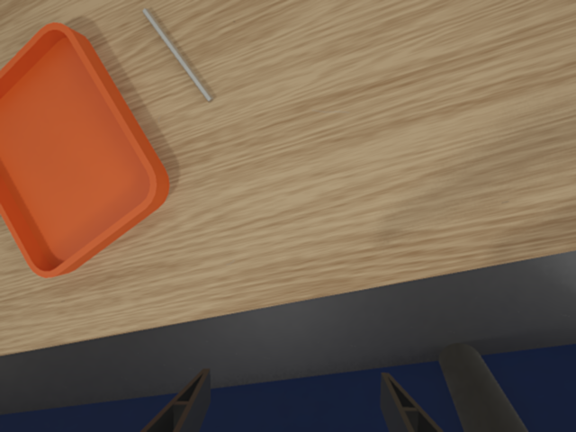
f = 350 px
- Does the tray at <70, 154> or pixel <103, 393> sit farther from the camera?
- Pixel <103, 393> is the farther one.
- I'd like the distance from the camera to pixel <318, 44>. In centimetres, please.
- Roughly 19.8 centimetres.
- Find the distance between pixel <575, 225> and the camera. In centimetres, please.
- Looks like 17.2 centimetres.
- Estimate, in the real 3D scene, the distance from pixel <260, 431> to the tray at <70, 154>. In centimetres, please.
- It comes to 65.5 centimetres.
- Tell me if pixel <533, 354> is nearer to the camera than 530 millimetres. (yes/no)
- No
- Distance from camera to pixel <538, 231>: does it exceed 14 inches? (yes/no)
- No
